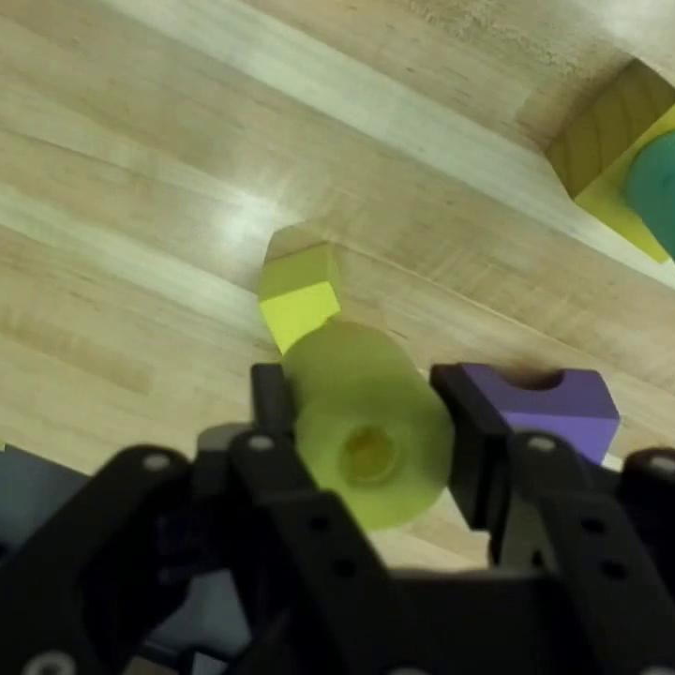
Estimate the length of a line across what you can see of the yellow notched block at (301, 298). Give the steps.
Actual size ≈ 3.7 cm
Edges: (262, 311), (336, 287)
Size in pixels = √((336 - 262)² + (311 - 287)²) = 78 px
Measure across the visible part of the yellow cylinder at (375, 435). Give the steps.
Actual size ≈ 4.9 cm
Edges: (305, 335), (426, 509)
Size in pixels = √((426 - 305)² + (509 - 335)²) = 212 px
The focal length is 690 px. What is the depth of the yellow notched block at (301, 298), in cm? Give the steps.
Distance = focal length · actual size / size in pixels = 690 · 3.7 / 78 = 32.7 cm
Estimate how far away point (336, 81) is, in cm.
30.1
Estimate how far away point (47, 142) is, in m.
0.336
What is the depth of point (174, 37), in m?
0.298
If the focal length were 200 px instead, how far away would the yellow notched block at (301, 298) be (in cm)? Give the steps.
Distance = focal length · actual size / size in pixels = 200 · 3.7 / 78 = 9.5 cm
